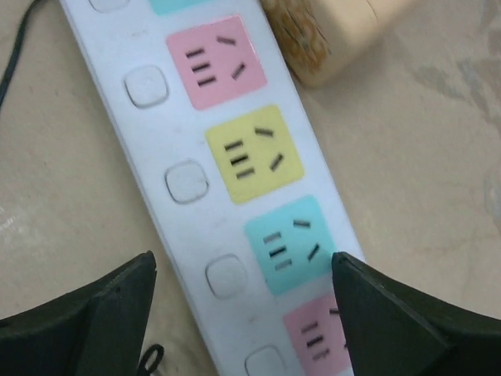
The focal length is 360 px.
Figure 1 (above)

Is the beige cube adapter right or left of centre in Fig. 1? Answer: Right.
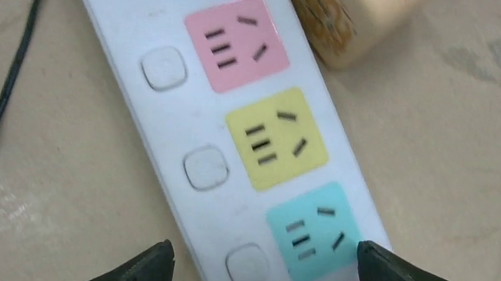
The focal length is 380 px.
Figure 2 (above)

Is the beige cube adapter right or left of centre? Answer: Right.
